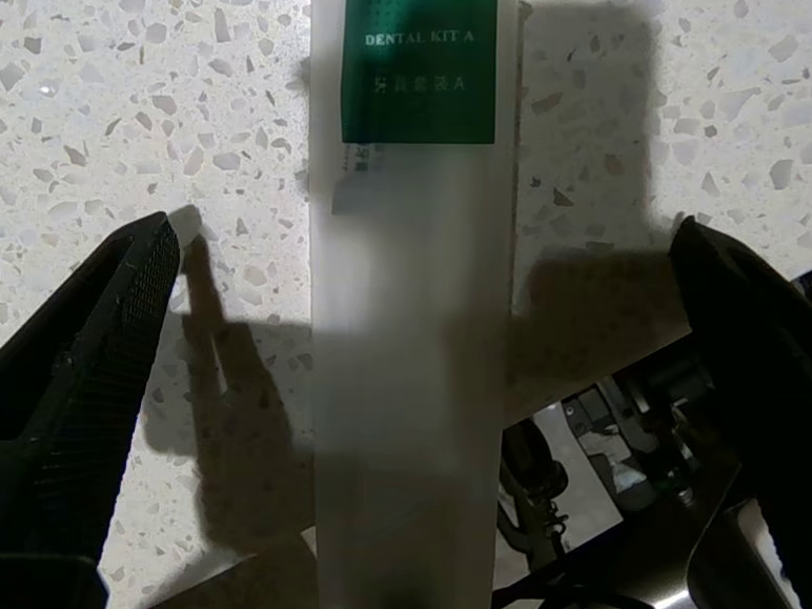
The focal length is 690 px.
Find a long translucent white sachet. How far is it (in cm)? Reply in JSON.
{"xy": [418, 58], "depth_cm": 11.3}
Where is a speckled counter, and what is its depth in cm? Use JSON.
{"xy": [13, 151], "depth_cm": 13.8}
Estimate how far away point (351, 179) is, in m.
0.121
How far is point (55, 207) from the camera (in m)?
0.140
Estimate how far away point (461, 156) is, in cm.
11.6
